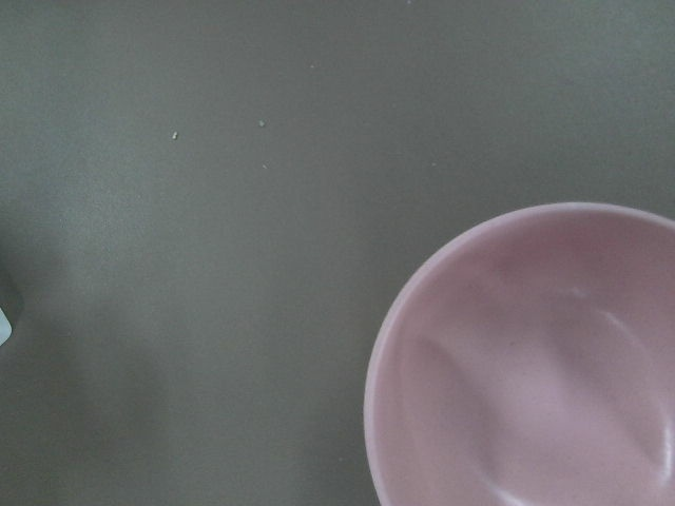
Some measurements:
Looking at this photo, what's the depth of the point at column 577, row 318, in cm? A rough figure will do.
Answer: The point at column 577, row 318 sits about 21 centimeters away.
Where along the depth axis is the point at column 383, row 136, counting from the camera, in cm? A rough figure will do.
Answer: 24 centimeters, roughly.
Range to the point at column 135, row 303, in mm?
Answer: 239 millimeters or so.
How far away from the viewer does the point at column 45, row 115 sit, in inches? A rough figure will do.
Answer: The depth is 11 inches.
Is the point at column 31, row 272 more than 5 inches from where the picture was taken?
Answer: yes
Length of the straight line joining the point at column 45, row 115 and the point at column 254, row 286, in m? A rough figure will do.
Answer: ~0.16 meters
